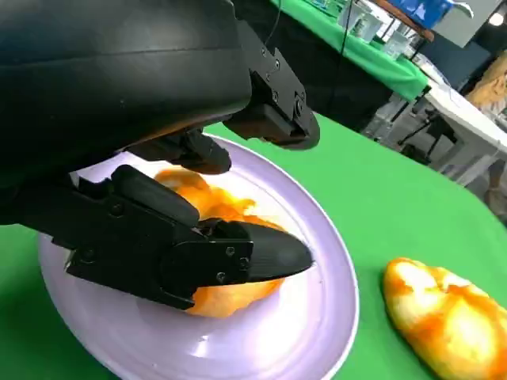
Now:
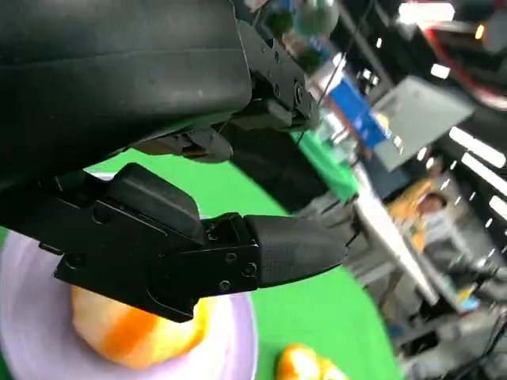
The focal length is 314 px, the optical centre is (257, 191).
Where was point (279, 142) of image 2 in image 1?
[321, 60]
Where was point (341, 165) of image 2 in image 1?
[399, 60]
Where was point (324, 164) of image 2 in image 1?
[378, 64]
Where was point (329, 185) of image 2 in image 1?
[392, 86]
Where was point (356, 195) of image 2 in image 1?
[426, 88]
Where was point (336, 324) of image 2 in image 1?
[441, 229]
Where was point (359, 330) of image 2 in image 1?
[470, 230]
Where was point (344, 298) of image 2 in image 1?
[443, 201]
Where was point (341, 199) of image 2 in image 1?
[409, 100]
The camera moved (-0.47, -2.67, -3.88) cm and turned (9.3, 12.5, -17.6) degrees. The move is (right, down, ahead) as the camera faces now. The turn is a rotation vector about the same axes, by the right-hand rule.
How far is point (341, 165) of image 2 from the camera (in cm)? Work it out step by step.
Same point in image 1: (399, 60)
Lens distortion: small
With the camera's turn undone = (399, 60) rotated by (-9.3, -12.5, 17.6) degrees = (341, 156)
Shift in y = 156 - 165 = -9 px, too small to triangulate
Estimated depth: about 101.0 cm
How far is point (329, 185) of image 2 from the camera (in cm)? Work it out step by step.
Same point in image 1: (392, 86)
Lens distortion: small
With the camera's turn undone = (392, 86) rotated by (-9.3, -12.5, 17.6) degrees = (330, 176)
Shift in y = 176 - 185 = -9 px, too small to triangulate
Estimated depth: about 96.3 cm
